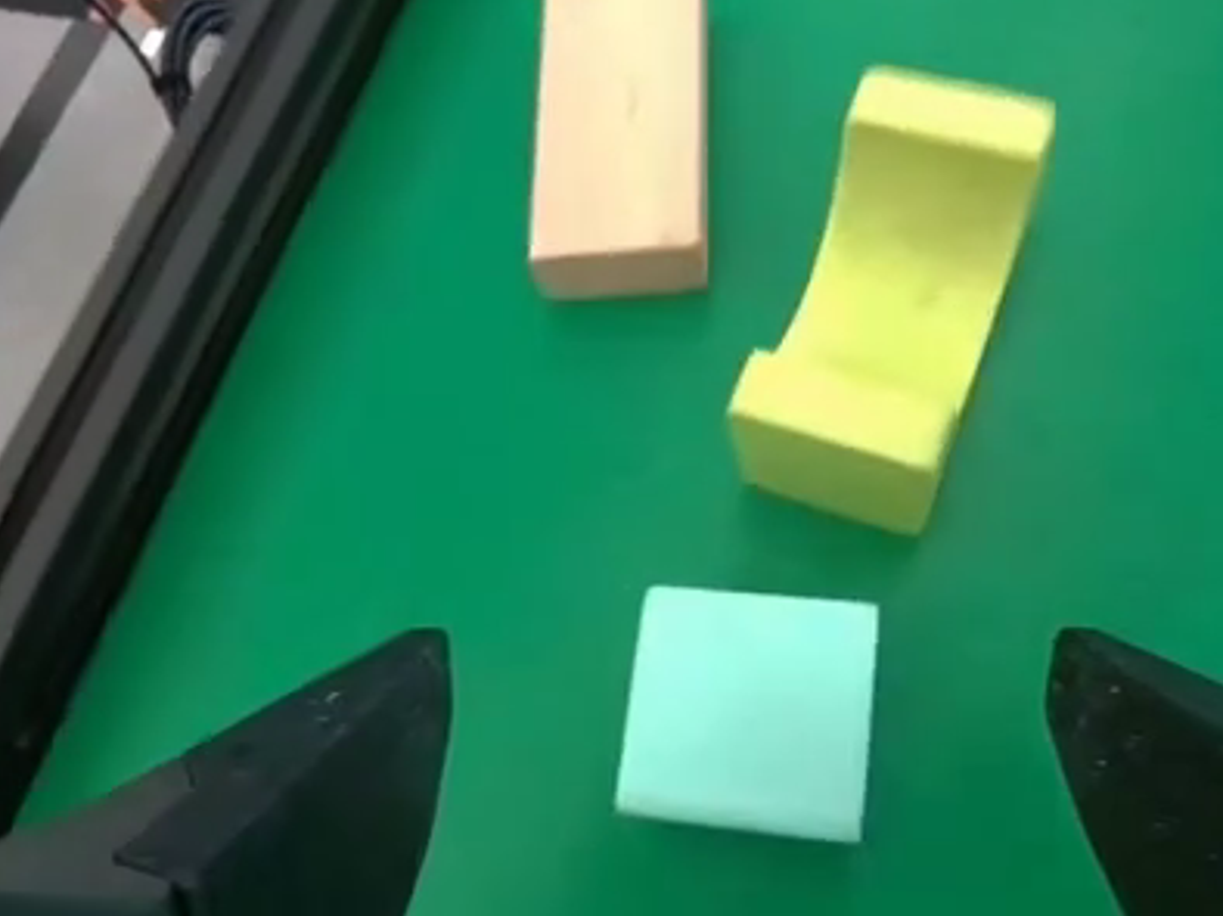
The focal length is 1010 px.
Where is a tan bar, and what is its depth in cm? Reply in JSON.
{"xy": [619, 128], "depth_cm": 17.4}
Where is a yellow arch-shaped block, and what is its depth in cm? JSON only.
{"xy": [895, 299], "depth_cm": 15.1}
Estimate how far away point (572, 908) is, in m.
0.151
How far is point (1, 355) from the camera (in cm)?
125.6
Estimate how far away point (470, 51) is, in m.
0.205
